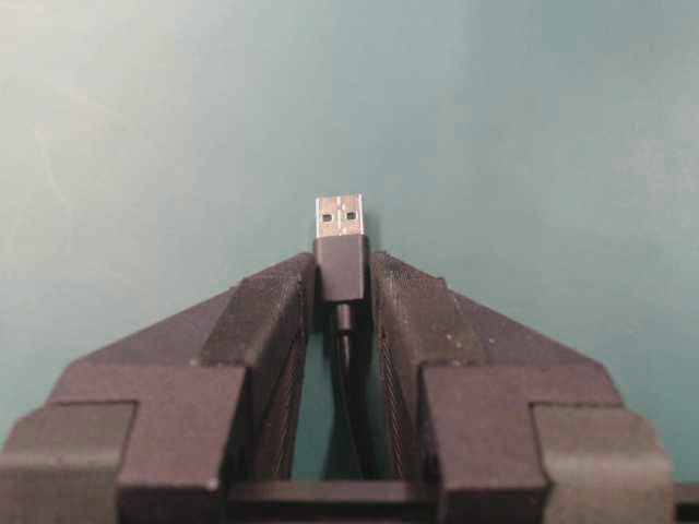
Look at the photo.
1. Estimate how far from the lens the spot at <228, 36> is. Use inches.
6.8 in
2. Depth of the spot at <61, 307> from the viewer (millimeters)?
154 mm
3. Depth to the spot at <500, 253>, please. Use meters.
0.144 m
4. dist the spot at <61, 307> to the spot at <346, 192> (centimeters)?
6.7 cm
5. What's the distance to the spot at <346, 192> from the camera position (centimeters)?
15.4 cm
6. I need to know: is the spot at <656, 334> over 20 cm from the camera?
no
